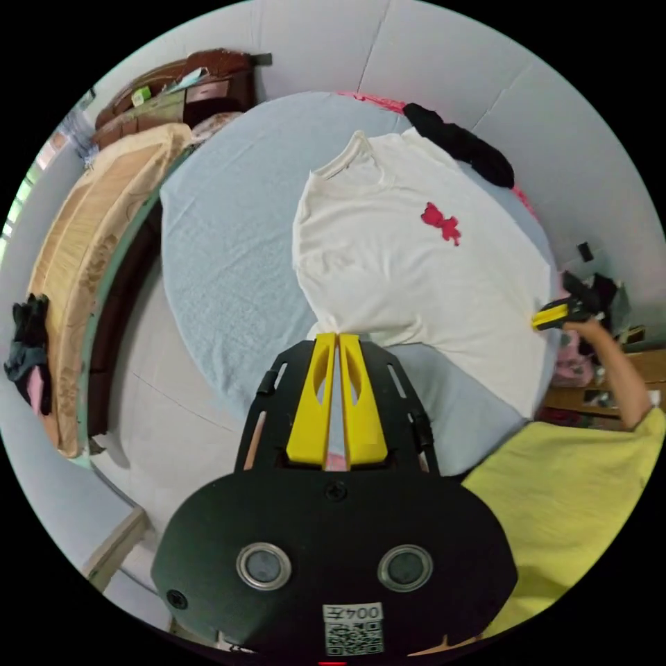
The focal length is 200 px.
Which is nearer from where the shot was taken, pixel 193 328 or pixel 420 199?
pixel 193 328

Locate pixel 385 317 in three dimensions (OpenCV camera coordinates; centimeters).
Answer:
(8.0, -3.7, 30.7)

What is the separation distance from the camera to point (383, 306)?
1.013 ft

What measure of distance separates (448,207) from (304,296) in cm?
41.2

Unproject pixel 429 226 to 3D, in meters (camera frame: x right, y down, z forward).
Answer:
(0.197, -0.238, 0.344)

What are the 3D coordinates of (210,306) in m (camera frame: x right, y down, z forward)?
(-0.199, -0.053, 0.273)

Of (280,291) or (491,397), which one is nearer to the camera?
(280,291)

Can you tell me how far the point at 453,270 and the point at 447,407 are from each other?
276mm

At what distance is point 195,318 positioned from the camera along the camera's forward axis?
26.8cm

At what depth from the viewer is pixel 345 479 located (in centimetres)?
4.9

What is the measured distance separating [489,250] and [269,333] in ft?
1.79

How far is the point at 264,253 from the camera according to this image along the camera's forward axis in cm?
29.2

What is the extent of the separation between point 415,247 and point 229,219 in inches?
13.76

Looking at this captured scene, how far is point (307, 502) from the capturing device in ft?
0.14

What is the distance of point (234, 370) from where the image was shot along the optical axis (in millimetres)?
273

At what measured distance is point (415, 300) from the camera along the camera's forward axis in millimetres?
323

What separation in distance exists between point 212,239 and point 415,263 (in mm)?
371

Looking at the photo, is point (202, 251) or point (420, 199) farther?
point (420, 199)

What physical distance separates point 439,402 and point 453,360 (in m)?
0.09

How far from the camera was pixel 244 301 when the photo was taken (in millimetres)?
283

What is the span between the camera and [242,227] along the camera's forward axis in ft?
0.94
